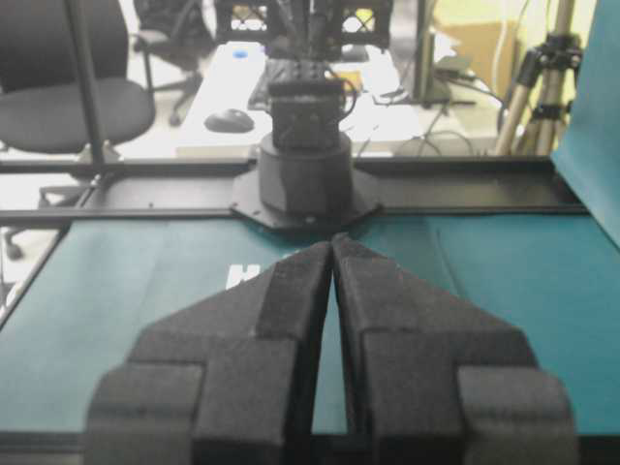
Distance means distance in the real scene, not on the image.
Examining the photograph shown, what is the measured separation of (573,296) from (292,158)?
350mm

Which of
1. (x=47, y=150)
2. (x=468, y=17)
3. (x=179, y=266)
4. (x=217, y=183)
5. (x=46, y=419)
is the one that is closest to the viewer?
(x=46, y=419)

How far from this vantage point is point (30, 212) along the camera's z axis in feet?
2.674

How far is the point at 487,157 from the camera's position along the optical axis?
3.125 ft

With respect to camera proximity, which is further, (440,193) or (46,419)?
(440,193)

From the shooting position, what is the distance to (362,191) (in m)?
0.840

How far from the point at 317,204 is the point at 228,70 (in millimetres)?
828

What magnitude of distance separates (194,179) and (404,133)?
0.486 m

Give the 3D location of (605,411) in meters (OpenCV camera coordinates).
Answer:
(0.248, 0.140, 0.519)

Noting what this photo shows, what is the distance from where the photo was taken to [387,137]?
1.210 m

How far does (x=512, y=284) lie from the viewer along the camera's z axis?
0.680 metres

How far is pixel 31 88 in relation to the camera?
2076 millimetres

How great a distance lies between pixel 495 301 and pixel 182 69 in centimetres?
314.6

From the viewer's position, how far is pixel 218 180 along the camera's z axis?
0.914m

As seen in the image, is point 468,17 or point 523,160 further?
point 468,17

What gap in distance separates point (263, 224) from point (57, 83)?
1642 millimetres

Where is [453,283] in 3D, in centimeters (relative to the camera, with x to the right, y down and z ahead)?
(16.0, 4.5, 68.2)

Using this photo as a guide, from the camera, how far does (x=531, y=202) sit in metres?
0.852

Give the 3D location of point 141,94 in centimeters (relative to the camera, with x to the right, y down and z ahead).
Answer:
(-51.5, -46.2, 197.6)

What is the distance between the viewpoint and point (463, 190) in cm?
88.5

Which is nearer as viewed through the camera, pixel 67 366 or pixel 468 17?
pixel 67 366

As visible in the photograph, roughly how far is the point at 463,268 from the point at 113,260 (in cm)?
39.6

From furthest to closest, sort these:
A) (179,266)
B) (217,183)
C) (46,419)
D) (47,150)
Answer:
(47,150) > (217,183) > (179,266) > (46,419)
